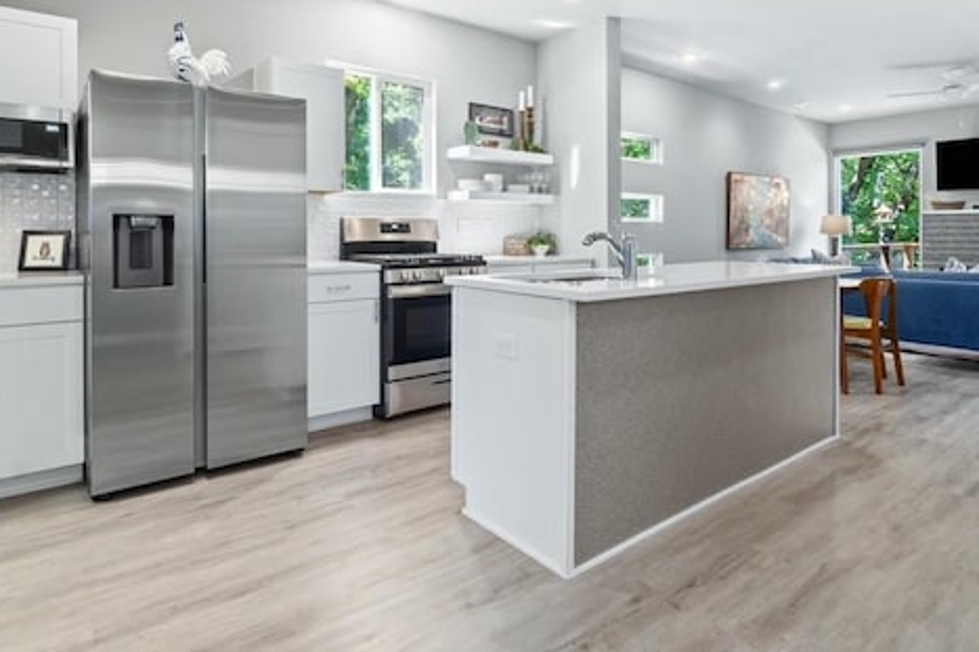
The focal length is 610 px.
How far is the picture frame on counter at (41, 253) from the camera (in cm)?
310.4
